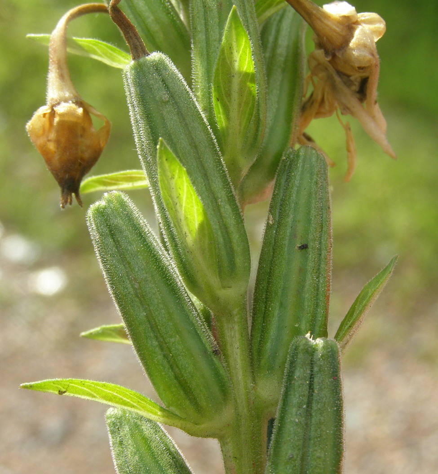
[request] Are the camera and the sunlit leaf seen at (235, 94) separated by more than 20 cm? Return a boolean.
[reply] False
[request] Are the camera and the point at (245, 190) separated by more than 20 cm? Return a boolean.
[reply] False
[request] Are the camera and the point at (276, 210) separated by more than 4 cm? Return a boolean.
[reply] True
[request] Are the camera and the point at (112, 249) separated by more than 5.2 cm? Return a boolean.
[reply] True
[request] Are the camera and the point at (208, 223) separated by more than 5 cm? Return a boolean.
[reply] True
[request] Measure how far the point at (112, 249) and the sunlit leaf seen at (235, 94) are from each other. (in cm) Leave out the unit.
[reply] 2.1
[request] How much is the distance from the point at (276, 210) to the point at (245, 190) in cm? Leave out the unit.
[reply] 0.8
